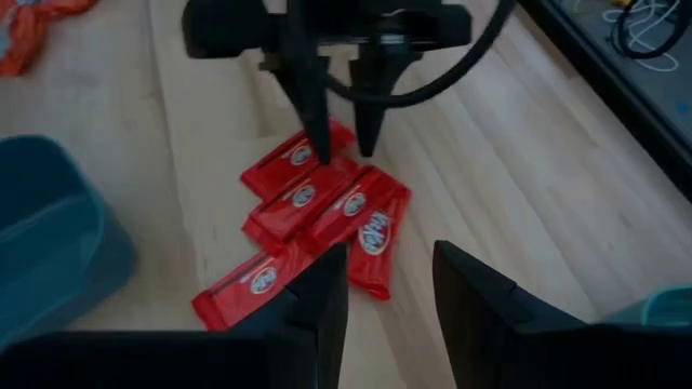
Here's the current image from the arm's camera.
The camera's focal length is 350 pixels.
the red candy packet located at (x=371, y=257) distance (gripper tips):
5 in
